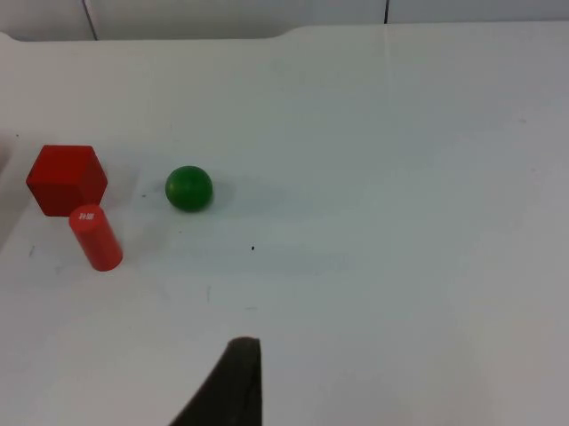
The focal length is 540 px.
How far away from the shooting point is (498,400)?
1.284 ft

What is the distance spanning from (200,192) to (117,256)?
93 millimetres

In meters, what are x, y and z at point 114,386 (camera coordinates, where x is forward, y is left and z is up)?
(0.412, 0.128, -0.120)

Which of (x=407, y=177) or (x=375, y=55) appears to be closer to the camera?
(x=407, y=177)

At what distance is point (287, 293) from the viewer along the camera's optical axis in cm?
45.8

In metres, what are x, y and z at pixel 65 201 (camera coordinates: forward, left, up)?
(0.507, 0.202, 0.024)

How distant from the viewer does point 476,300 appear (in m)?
0.446

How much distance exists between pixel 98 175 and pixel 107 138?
0.084 metres

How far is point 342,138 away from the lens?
0.583m

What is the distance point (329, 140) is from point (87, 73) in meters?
0.323

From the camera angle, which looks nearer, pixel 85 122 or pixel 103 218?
pixel 103 218

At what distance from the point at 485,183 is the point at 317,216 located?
0.554 ft

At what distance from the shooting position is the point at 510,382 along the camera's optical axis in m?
0.400

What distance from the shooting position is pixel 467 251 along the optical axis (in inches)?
18.84

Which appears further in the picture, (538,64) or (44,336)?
(538,64)

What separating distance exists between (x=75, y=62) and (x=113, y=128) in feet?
0.497

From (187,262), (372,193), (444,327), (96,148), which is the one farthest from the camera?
(96,148)

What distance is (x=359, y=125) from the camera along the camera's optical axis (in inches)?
23.41

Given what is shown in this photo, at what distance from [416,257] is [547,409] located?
0.153 metres

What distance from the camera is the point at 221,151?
1.894 ft

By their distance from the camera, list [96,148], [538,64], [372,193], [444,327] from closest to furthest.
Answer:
1. [444,327]
2. [372,193]
3. [96,148]
4. [538,64]

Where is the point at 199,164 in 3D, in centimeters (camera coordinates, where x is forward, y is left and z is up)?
(56.6, 8.8, 6.6)

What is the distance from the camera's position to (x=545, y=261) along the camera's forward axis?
0.469 metres
